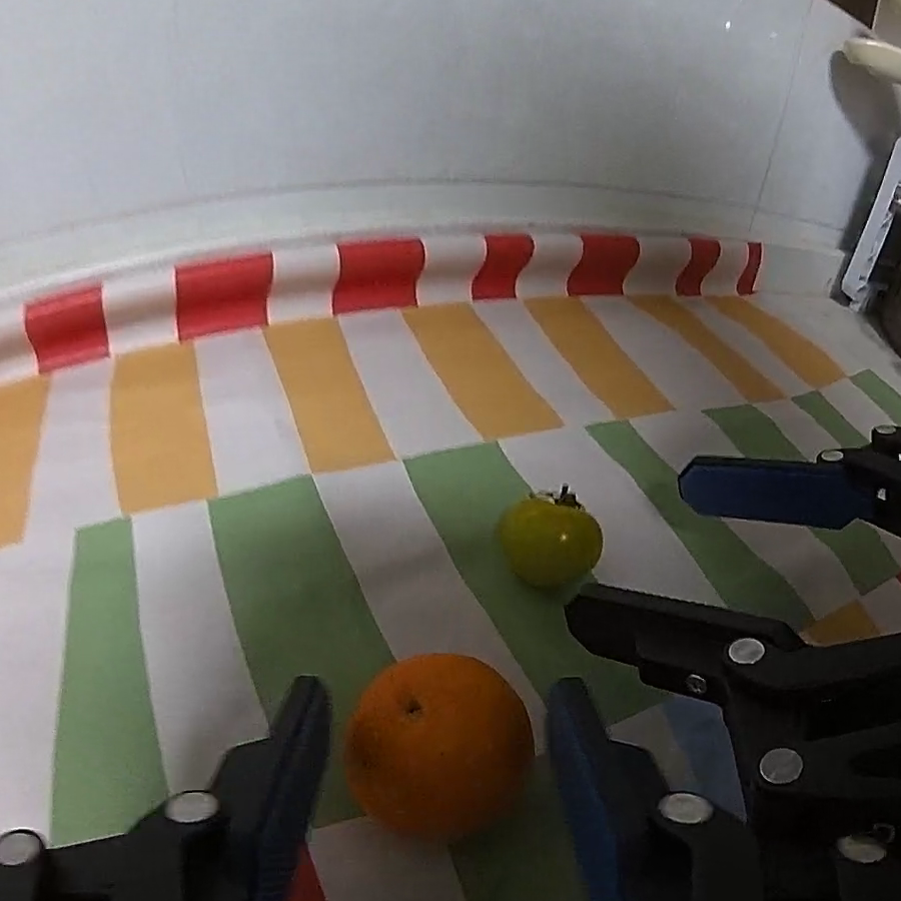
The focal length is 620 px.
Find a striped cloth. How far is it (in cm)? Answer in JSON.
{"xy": [96, 558], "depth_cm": 17.5}
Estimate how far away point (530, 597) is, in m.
0.18
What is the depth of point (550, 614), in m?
0.18
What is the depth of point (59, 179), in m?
0.20
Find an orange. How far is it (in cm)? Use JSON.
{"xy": [435, 739], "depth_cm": 11.7}
